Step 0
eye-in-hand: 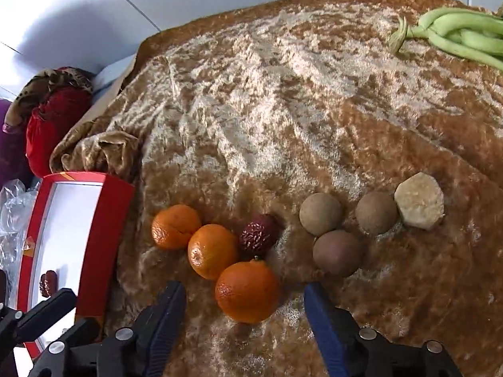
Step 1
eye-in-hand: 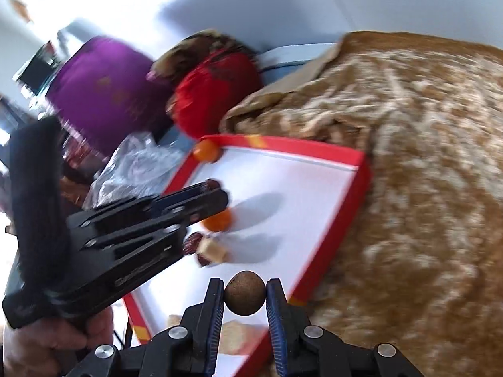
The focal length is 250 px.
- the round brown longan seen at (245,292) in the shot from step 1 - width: 22 millimeters
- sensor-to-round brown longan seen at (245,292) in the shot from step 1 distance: 114 millimeters
